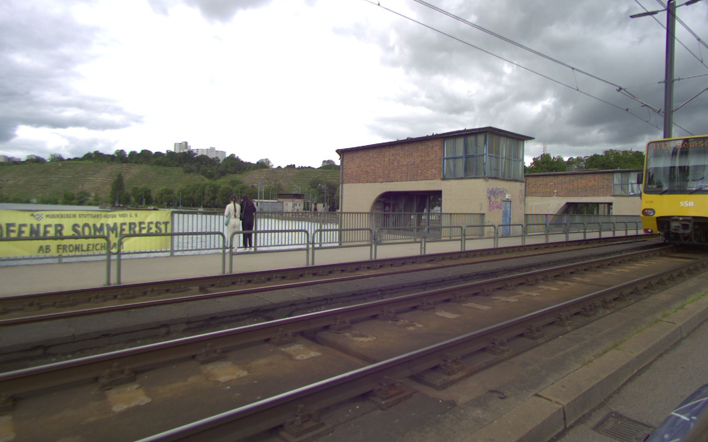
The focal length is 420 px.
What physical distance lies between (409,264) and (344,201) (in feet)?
65.7

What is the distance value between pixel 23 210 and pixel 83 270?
204cm

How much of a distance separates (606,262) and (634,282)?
131 inches

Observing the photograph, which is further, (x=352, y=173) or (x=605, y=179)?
(x=605, y=179)

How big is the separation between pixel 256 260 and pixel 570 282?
723 centimetres

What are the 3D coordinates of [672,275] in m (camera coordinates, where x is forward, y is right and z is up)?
(8.44, 6.35, -1.03)

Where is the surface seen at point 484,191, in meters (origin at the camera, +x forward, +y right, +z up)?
(21.35, 6.68, 1.47)

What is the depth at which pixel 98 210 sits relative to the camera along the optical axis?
395 inches

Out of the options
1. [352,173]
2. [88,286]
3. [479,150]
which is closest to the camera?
[88,286]

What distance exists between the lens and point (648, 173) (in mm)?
13802

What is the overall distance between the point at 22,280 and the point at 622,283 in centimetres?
1110

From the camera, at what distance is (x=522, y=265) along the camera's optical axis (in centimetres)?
879

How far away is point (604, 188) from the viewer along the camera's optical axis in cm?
4191

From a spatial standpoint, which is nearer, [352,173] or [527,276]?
[527,276]

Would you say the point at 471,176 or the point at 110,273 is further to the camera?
the point at 471,176

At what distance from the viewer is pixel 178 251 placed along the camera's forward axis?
37.2 feet

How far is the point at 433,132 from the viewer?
2455 centimetres

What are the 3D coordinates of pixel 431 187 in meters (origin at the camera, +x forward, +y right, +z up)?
(24.00, 4.42, 1.86)

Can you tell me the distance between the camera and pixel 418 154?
2468cm

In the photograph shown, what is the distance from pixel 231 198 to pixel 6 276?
5328mm

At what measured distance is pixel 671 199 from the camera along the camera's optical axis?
43.1 feet

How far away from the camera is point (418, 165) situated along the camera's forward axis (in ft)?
81.0

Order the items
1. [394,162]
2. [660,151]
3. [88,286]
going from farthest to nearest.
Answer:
[394,162] → [660,151] → [88,286]
